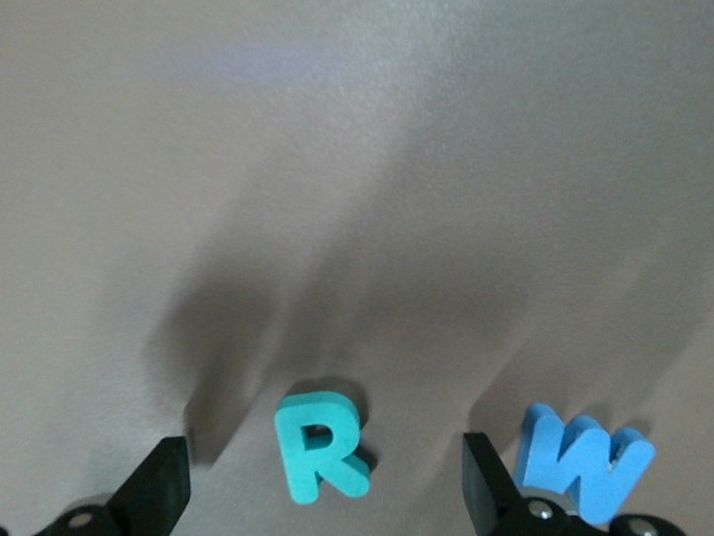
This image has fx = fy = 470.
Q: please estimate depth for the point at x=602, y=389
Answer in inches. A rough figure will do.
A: 6 inches.
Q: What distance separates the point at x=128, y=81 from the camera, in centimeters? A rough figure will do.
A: 13 centimeters.
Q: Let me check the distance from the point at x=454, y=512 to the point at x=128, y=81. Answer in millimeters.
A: 170 millimeters.
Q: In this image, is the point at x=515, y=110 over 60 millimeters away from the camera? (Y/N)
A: Y.
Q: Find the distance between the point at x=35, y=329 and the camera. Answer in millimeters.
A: 147 millimeters.
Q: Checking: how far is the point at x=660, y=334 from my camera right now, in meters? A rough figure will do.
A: 0.14 meters.
